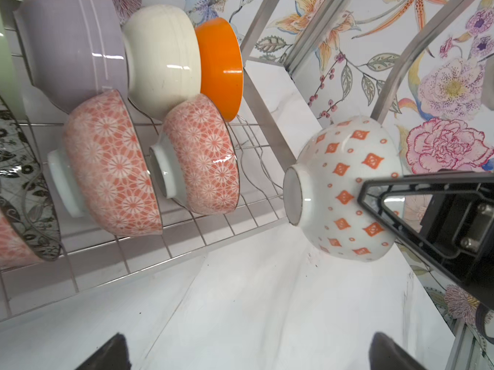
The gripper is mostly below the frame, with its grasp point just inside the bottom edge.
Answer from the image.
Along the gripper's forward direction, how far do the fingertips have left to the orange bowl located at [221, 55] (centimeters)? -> approx. 26.6 centimeters
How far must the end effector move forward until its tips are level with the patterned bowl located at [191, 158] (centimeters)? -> approx. 14.1 centimeters
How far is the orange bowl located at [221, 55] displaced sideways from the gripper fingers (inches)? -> left: 1.2 inches
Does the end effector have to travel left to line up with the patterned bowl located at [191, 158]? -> yes
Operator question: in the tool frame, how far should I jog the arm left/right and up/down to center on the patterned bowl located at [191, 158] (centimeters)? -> left: 4.7 centimeters, then up: 3.0 centimeters
